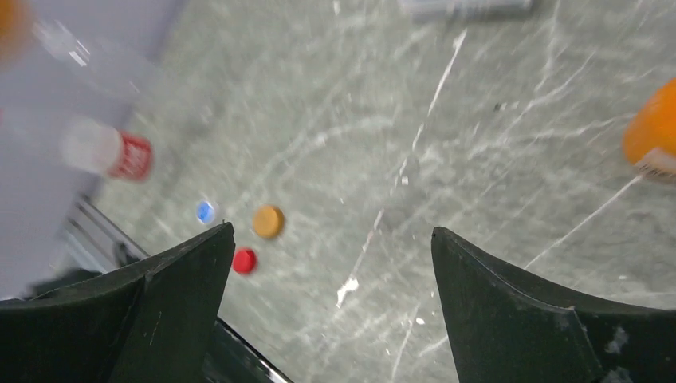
<question>Taking x as the pixel column, increasing rightward, which object would argmax over x return: the orange bottle at pixel column 649, row 143 or the red label at pixel column 132, row 167?</question>
<answer>The orange bottle.</answer>
<question>Would `dist(the red label at pixel column 132, row 167) > dist(the orange bottle at pixel column 649, row 143)` evaluate to true, with dist measured from the camera?</question>
<answer>Yes.</answer>
<question>Sweeping your eyes right to left across the picture, which one do you see second, the orange bottle at pixel column 649, row 143 or the red label at pixel column 132, row 167?</question>
<answer>The red label.</answer>
